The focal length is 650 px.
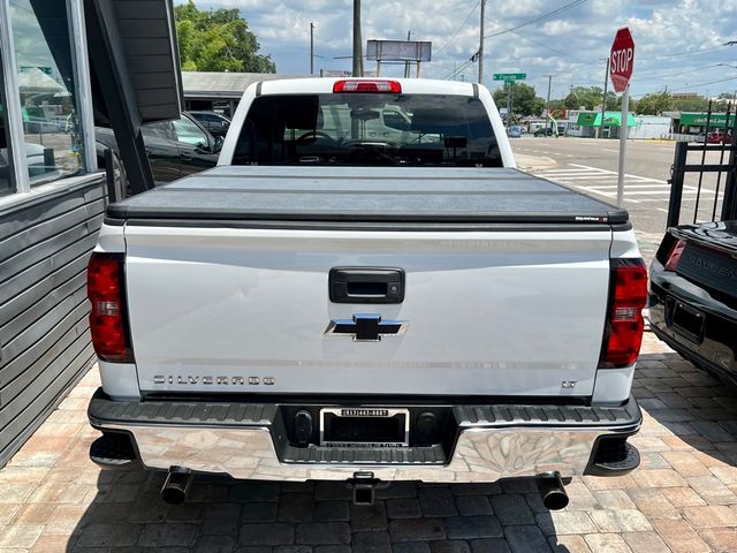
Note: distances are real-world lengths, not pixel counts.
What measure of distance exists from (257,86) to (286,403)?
9.43 ft

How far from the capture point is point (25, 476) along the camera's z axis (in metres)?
3.44

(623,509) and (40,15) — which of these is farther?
(40,15)

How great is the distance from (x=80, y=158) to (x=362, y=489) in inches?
152

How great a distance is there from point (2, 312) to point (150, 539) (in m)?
1.46

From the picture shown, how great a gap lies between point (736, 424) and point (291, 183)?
10.7 feet

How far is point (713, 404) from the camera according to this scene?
4520 mm

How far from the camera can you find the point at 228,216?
228cm

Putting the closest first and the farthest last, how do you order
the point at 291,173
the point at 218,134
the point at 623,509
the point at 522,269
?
the point at 522,269 → the point at 623,509 → the point at 291,173 → the point at 218,134

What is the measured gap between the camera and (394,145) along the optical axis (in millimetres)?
4641

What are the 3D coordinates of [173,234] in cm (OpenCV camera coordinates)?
(-68, -15, 225)

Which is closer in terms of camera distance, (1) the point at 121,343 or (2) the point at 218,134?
(1) the point at 121,343

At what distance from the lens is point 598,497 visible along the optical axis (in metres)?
3.36

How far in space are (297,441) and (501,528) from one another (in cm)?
126

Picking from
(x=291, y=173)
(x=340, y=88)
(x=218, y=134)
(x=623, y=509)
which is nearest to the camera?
(x=623, y=509)

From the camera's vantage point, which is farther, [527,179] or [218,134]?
[218,134]

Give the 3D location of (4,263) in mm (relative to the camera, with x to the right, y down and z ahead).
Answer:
(-1943, -71, 3451)

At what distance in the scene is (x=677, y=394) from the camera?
468 centimetres

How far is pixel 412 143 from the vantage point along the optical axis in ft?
15.2

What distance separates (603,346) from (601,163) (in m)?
27.1

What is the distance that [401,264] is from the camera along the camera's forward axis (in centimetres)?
229

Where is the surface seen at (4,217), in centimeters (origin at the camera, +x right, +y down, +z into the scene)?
(-195, -32, 346)

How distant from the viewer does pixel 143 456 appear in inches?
95.3
